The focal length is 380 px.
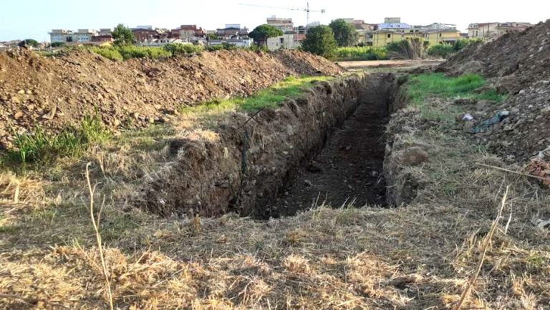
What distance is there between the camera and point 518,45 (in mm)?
13273

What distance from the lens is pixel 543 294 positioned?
263cm

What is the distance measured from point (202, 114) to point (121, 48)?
4.48m

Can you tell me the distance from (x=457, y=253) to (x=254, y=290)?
1.71 meters

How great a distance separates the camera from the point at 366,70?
27.2 m

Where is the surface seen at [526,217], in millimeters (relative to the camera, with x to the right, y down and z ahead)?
(2495, 623, 3809)

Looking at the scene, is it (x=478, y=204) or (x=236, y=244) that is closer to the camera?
(x=236, y=244)

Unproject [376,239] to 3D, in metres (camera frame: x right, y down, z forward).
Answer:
(0.90, 0.75, 3.42)

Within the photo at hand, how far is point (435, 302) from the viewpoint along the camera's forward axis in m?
2.58

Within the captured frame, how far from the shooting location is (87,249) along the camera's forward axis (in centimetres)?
312

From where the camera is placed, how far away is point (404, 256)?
3133 millimetres

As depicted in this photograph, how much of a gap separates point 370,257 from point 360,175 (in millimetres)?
5987

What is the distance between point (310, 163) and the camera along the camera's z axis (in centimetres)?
971

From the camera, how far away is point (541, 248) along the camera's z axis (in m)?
3.18

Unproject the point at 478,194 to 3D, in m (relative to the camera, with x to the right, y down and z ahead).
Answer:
(2.31, 0.44, 4.35)

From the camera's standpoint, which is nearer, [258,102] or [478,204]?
[478,204]

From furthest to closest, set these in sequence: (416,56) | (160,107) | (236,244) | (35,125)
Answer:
(416,56) → (160,107) → (35,125) → (236,244)

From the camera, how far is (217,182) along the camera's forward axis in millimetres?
5980

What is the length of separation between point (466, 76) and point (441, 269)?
1091 cm

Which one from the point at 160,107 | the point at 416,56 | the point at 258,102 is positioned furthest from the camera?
the point at 416,56

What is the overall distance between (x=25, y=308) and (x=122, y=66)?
7.10 metres

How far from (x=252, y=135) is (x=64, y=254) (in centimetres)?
476

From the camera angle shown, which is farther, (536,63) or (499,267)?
(536,63)
